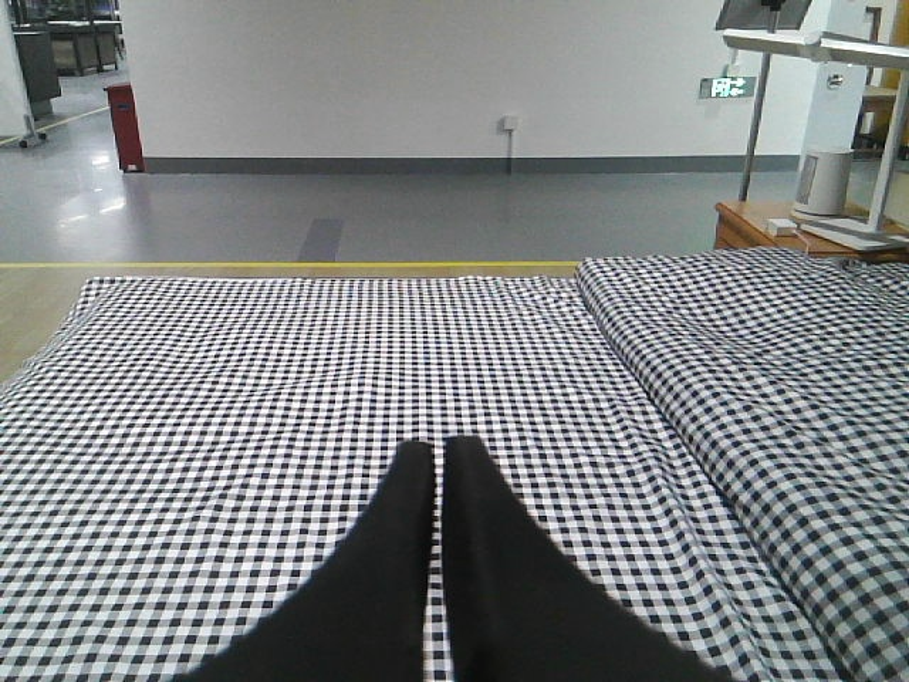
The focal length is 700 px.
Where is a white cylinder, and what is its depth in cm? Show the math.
Location: (825, 169)
Edge pixels: (817, 215), (827, 150)
Apparent span = √((827 - 817)² + (215 - 150)²) = 66 px
Real span ≈ 17.1 cm
Depth = focal length · real span / apparent span = 700 · 17.1 / 66 = 181.4 cm
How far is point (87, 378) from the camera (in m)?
1.108
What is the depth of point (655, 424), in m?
0.989
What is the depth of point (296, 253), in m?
3.284
